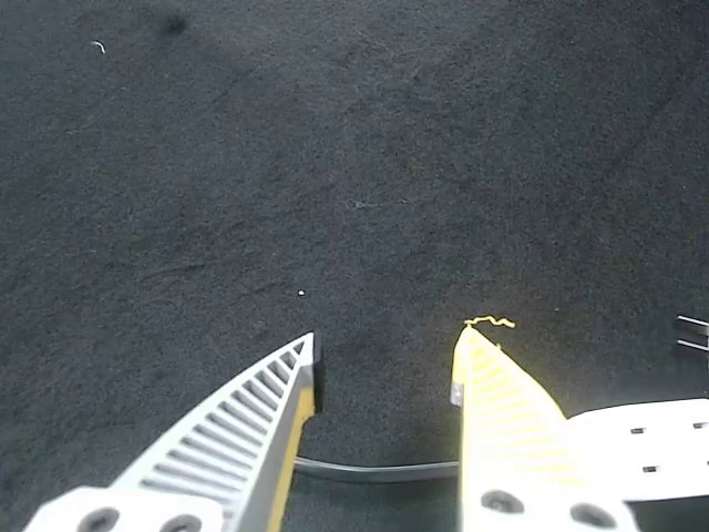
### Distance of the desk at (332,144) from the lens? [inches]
From the lens, the desk at (332,144) is about 9.5 inches away.

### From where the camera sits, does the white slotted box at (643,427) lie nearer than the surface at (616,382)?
Yep.

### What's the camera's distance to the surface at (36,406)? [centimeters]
The camera is separated from the surface at (36,406) by 18.3 centimeters.

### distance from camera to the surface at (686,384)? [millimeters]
In this image, the depth of the surface at (686,384) is roughly 195 millimeters.

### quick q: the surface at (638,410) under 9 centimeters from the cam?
Nope.

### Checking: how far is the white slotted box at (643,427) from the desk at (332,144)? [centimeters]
A straight line from the white slotted box at (643,427) to the desk at (332,144) would be 16.8 centimeters long.

